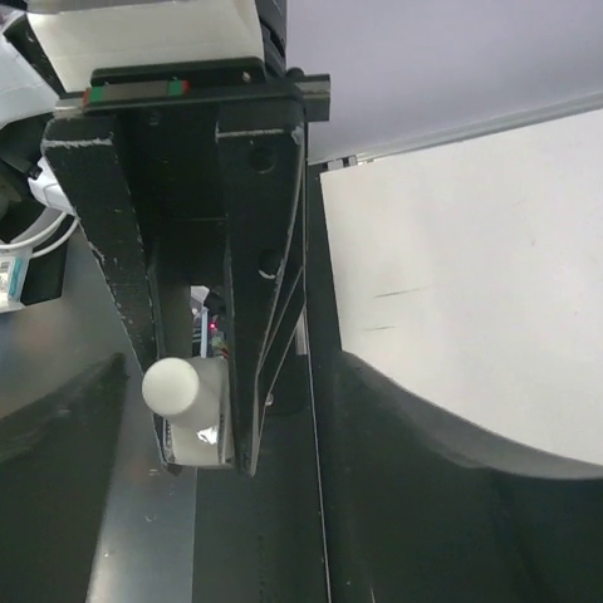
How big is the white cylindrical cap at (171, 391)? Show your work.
True size ≈ 2.6 cm
Opposite edges: (142, 390), (221, 395)
Size in pixels = sqrt((221 - 142)^2 + (395 - 390)^2) = 79 px
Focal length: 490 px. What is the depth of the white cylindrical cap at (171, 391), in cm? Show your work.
Depth = focal length * true size / size in pixels = 490 * 2.6 / 79 = 16.1 cm
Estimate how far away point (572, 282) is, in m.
0.50
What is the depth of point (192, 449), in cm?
16.3
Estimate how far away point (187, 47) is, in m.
0.13
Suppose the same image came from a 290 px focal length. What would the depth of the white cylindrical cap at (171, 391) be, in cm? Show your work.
Depth = focal length * true size / size in pixels = 290 * 2.6 / 79 = 9.5 cm
